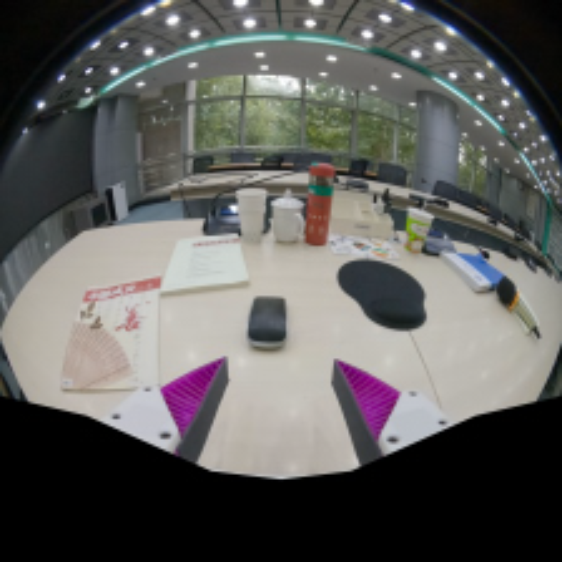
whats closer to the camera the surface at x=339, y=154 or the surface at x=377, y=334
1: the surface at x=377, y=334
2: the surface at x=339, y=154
1

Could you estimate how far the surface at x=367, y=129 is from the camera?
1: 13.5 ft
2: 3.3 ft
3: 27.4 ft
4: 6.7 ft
1

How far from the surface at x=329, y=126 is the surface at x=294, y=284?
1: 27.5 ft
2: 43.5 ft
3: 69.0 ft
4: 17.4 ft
4

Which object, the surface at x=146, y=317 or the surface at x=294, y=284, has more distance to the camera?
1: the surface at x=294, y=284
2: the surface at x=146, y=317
1

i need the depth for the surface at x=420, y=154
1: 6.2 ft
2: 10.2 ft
2

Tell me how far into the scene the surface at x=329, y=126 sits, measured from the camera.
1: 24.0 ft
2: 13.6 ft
2

